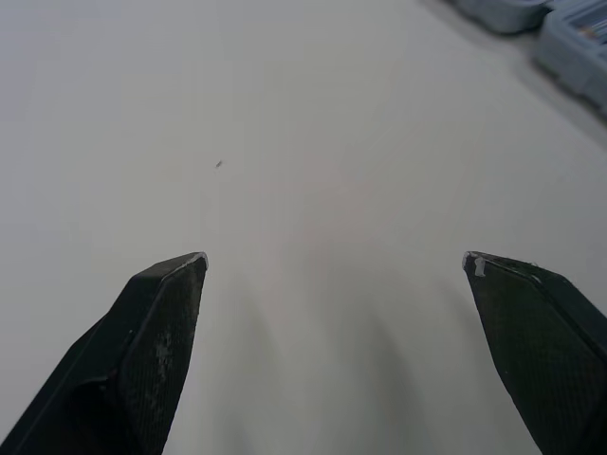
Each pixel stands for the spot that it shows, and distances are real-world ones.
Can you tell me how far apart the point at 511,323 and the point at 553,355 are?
0.013 metres

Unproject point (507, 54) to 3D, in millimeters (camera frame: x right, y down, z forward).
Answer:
(112, -98, 209)

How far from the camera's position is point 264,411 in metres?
0.116

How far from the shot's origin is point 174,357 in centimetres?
7.5

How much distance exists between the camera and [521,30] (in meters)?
0.213

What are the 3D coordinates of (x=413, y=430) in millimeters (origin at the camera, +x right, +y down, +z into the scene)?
(31, 60, 111)

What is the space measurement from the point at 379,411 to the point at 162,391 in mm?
74

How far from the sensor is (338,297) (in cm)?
13.6

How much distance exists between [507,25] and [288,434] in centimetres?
23.1

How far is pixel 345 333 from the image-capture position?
130mm

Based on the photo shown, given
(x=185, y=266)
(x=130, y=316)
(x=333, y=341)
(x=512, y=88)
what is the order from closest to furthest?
(x=130, y=316) → (x=185, y=266) → (x=333, y=341) → (x=512, y=88)

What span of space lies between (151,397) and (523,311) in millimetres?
73

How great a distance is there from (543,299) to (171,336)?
0.235ft

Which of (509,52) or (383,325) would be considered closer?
(383,325)

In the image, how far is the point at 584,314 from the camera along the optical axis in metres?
0.064

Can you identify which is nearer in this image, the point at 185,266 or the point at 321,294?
the point at 185,266

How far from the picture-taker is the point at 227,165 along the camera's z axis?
17.3 centimetres

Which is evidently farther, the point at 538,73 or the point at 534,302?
the point at 538,73

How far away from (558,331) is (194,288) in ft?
0.250

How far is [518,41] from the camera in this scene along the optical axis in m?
0.214

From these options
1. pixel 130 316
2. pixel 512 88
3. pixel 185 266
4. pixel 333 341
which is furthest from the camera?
pixel 512 88

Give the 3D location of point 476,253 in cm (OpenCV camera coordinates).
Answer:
(4.4, 0.6, 9.9)

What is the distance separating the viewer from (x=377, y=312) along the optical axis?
0.435 ft
